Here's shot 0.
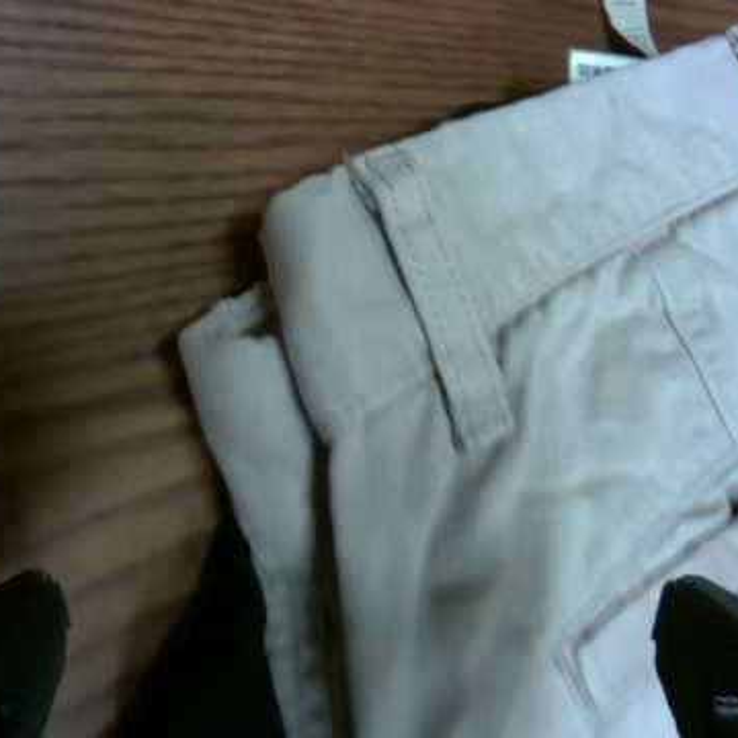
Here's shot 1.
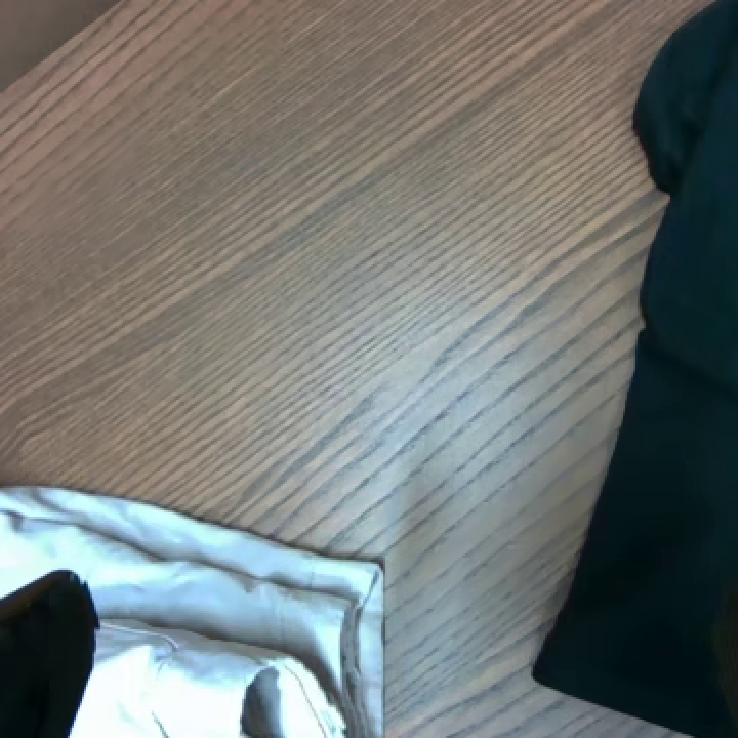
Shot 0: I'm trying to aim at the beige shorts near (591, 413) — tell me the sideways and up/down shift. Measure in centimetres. 5.0 cm to the right and 0.3 cm up to line up with the beige shorts near (591, 413).
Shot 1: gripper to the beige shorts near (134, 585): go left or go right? It's left for the beige shorts near (134, 585).
